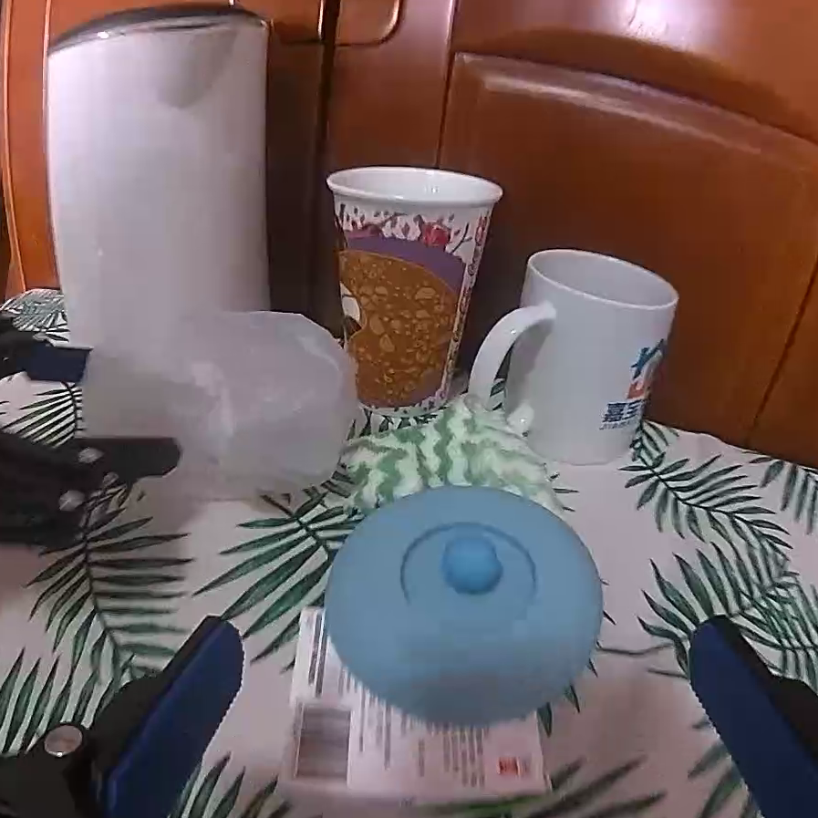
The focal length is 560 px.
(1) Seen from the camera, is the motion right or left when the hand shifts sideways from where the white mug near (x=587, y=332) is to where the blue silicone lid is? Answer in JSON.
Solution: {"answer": "left"}
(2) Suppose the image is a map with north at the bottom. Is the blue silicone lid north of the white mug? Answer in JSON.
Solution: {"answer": "yes"}
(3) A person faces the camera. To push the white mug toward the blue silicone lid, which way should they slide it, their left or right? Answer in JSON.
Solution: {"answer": "right"}
